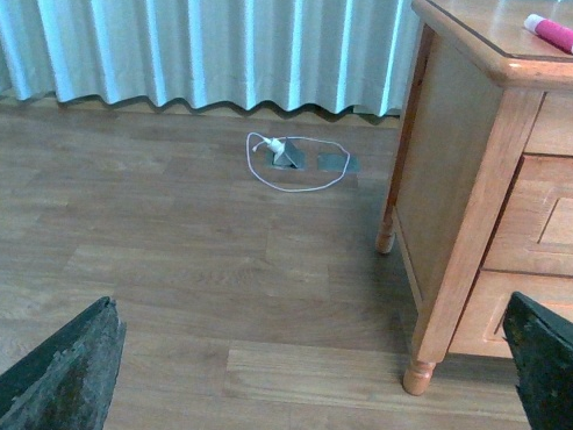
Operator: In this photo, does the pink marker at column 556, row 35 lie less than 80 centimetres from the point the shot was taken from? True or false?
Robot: True.
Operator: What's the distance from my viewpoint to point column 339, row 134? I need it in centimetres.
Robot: 157.7 centimetres.
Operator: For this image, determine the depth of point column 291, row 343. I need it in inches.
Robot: 31.4 inches.
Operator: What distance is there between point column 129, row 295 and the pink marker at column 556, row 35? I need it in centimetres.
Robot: 76.9 centimetres.
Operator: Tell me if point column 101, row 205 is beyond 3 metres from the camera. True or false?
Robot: False.
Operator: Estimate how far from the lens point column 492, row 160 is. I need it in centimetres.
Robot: 48.2 centimetres.
